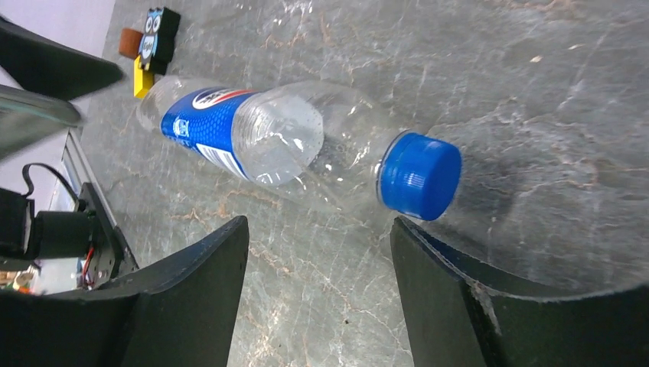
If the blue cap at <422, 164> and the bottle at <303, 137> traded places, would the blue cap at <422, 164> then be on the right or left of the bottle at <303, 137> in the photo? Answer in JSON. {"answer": "left"}
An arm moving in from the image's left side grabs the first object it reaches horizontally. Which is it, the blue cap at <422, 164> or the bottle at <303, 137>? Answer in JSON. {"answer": "the bottle"}
